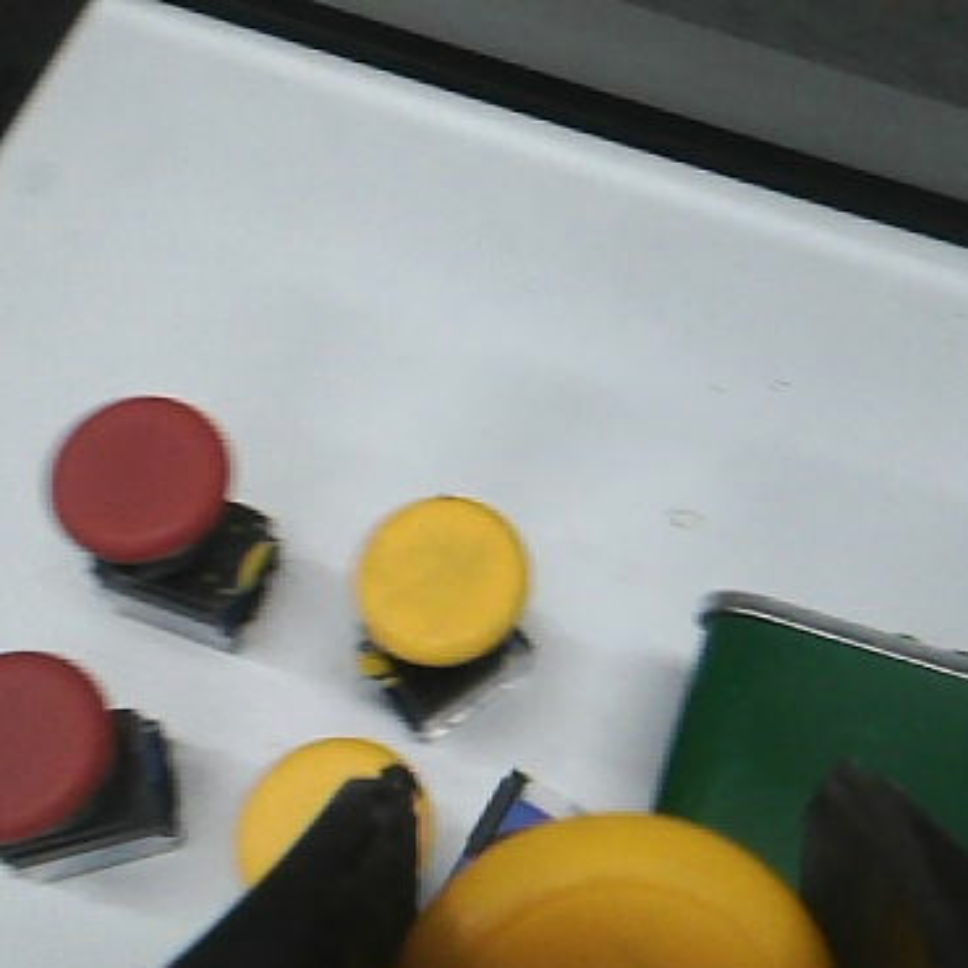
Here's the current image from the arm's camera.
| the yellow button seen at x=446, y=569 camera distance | 274 mm |
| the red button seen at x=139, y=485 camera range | 274 mm |
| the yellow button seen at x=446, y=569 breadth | 36 mm |
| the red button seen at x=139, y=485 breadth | 36 mm |
